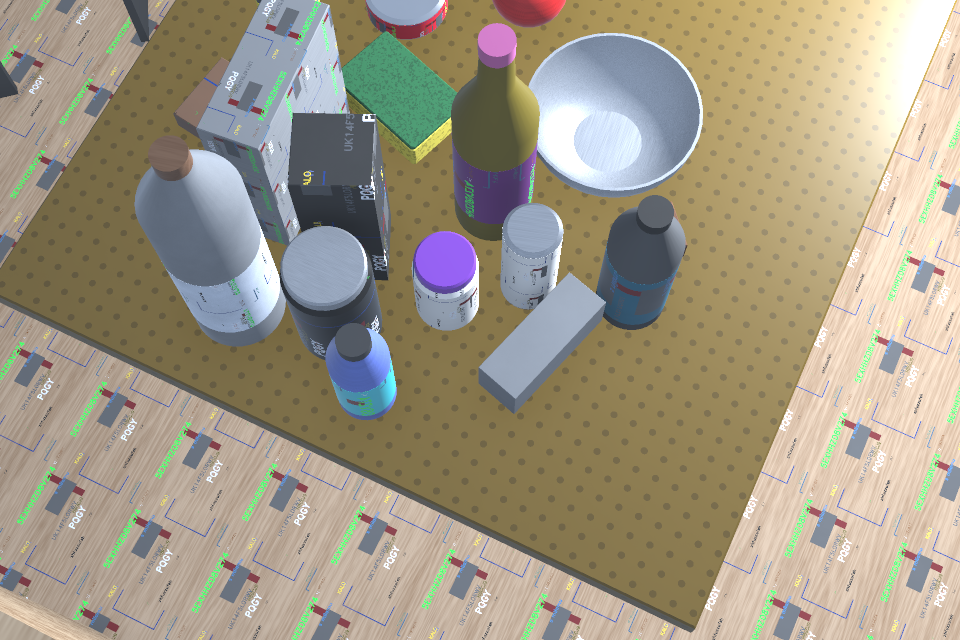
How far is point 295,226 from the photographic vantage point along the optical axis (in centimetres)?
127.7

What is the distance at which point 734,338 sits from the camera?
125.6 cm

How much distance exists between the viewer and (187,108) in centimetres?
131.2

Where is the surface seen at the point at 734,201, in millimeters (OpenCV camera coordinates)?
(251, -117, 1305)

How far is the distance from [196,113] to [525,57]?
338mm

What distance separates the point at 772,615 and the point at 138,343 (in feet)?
3.723

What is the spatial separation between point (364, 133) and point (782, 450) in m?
1.182

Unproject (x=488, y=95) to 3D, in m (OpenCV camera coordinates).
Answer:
(0.007, -0.182, 1.072)

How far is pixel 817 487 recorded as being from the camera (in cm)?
204.9

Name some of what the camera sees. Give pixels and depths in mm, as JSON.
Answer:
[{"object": "block", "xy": [541, 342], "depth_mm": 1202}, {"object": "box", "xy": [341, 180], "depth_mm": 1083}]

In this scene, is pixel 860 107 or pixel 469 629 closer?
pixel 860 107

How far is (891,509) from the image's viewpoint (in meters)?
2.037

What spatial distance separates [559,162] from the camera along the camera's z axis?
1303 millimetres

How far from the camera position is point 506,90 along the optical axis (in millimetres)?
1067

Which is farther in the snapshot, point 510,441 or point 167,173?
point 510,441

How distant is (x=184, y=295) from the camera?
1.155 metres

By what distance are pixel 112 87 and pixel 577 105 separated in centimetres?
122.2

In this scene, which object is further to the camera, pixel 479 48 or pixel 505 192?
pixel 505 192
